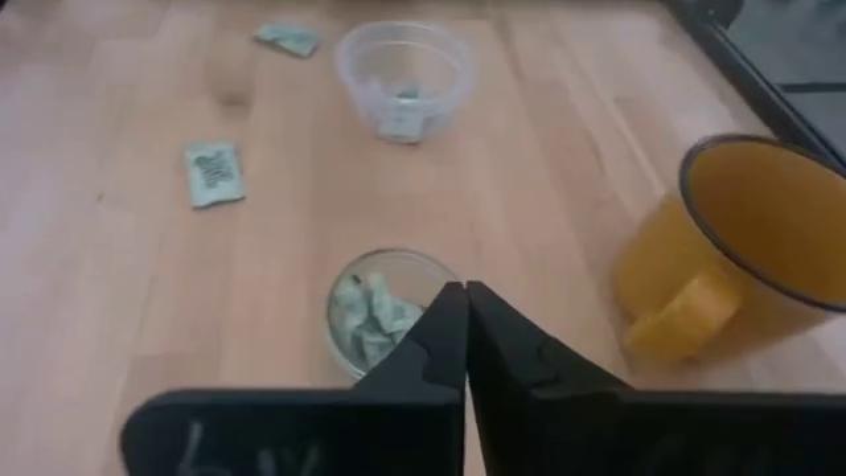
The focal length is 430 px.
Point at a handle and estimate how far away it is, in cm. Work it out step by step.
Position in the image: (668, 335)
Edges: (642, 356), (737, 281)
Span in the image = √((737 - 642)² + (356 - 281)²) = 121 px
Actual span ≈ 5.8 cm
Distance = focal length · actual span / span in the image = 430 · 5.8 / 121 = 20.6 cm
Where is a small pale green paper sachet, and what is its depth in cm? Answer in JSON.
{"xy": [216, 180], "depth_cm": 29.6}
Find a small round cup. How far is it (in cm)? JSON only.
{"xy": [415, 275], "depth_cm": 22.3}
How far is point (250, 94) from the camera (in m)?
0.351
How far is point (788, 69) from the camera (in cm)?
216.6
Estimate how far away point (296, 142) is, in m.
0.327
